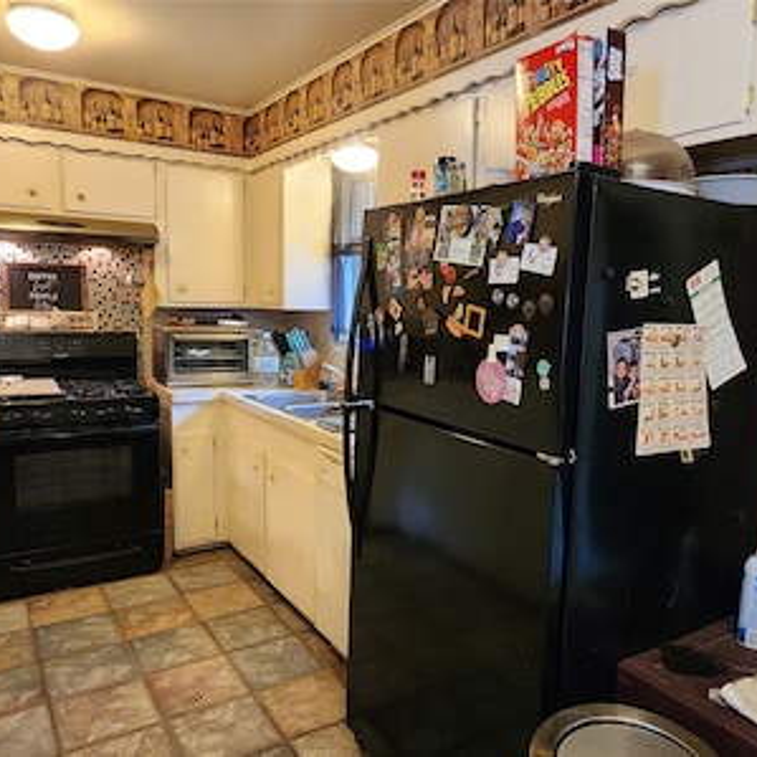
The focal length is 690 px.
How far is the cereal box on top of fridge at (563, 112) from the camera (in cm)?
138.0
